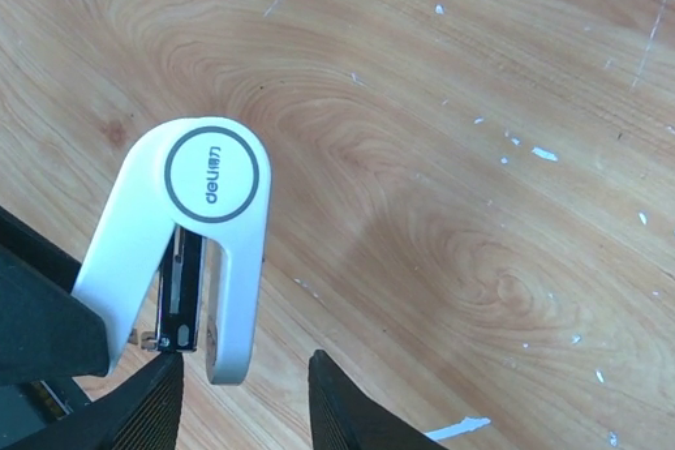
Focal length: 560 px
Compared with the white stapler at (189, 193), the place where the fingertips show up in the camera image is lower.
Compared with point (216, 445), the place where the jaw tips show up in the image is higher.
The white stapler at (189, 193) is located 49 mm from the end effector's fingertips.
